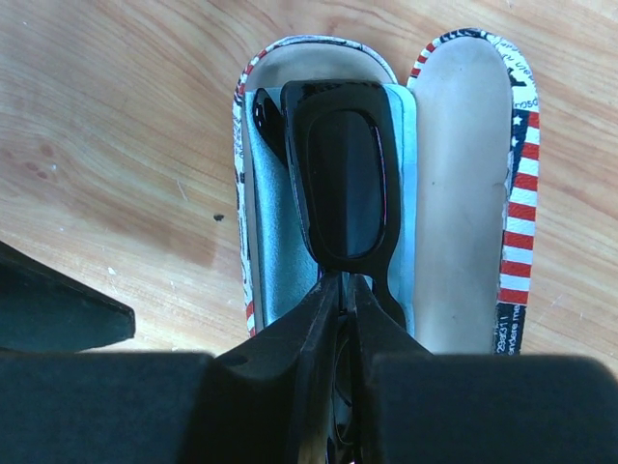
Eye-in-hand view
Give the lateral move that would center the gripper on the light-blue cloth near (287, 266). Give it in centimetres.
Answer:
left 1.9 cm
